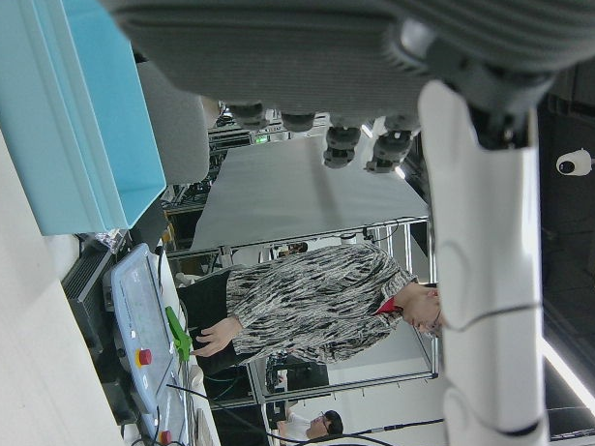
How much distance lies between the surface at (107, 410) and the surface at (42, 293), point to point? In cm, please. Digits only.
25.1
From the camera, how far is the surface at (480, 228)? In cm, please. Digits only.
10.1
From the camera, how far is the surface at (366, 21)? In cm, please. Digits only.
7.9
